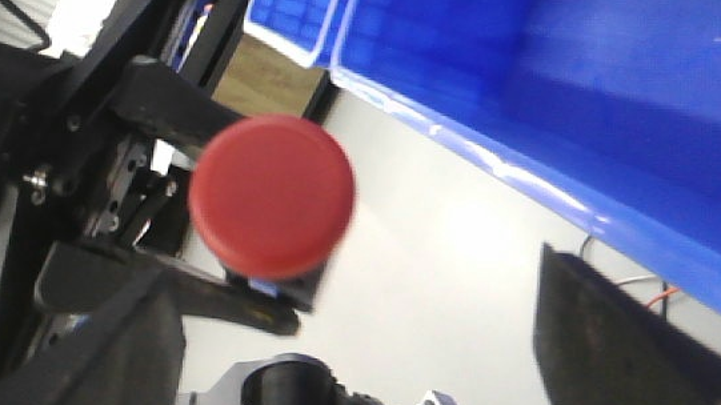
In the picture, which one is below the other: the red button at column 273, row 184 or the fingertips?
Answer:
the fingertips
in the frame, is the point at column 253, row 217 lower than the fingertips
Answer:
no
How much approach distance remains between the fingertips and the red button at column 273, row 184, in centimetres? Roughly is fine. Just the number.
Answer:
4
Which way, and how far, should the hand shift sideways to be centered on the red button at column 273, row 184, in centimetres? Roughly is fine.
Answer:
left: 2
